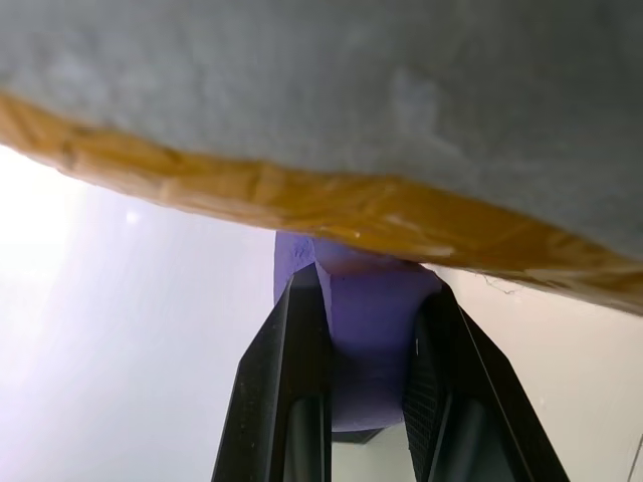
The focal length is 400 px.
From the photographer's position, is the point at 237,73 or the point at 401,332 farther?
the point at 401,332

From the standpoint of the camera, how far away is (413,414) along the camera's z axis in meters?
0.074

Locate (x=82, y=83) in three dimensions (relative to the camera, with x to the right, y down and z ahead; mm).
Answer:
(-30, -20, 50)

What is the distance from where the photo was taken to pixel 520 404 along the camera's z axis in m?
0.061

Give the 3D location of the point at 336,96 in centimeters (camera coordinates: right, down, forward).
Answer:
(0.2, -1.9, 5.0)

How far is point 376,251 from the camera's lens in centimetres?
6.9

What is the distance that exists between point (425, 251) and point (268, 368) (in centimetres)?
3.1

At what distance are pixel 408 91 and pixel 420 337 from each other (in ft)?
0.139

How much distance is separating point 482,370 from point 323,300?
0.096 feet

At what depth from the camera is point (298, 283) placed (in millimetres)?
77

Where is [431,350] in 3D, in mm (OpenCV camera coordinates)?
(19, 18, 67)

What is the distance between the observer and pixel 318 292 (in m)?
0.074

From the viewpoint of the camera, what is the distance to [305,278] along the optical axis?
7.8 cm

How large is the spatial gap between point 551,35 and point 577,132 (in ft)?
0.040

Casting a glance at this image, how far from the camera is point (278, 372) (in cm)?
6.2

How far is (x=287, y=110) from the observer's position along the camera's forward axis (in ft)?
0.170

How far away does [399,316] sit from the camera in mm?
71

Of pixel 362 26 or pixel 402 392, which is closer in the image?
pixel 362 26

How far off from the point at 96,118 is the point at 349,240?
0.132ft

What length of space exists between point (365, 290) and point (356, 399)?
2.3cm
